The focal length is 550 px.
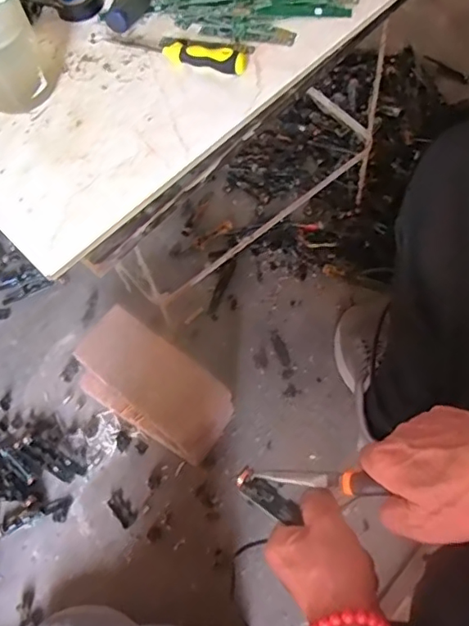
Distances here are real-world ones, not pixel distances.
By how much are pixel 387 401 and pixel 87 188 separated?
0.432 meters

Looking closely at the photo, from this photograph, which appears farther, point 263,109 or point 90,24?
point 90,24

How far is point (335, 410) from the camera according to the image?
2.677 ft

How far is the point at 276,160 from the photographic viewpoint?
99.8cm

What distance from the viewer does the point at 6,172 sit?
485 mm

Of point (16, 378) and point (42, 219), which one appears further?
point (16, 378)

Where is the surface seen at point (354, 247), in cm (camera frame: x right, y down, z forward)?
(19.8, -10.8, 90.7)

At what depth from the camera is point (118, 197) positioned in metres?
0.472

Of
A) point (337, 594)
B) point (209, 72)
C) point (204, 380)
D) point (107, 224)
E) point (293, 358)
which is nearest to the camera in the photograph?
point (337, 594)

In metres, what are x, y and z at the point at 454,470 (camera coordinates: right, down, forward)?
(0.128, 0.091, 0.327)

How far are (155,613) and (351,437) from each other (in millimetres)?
344

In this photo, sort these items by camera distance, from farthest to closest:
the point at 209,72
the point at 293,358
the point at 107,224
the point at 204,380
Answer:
the point at 293,358, the point at 204,380, the point at 209,72, the point at 107,224

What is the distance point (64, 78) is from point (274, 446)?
0.551 m

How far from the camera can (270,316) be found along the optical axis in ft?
2.925

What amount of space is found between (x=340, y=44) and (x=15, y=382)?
0.683 metres

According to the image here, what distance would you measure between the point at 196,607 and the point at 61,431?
0.306 m

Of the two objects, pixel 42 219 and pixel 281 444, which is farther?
pixel 281 444

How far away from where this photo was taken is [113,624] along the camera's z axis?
2.279ft

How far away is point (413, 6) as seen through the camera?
109.9 centimetres

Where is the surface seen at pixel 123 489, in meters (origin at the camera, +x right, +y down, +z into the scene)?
(-0.157, 0.247, 0.796)

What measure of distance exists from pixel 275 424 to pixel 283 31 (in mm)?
525

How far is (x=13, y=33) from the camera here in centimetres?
46.5

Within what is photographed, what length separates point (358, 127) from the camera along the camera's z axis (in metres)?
0.822
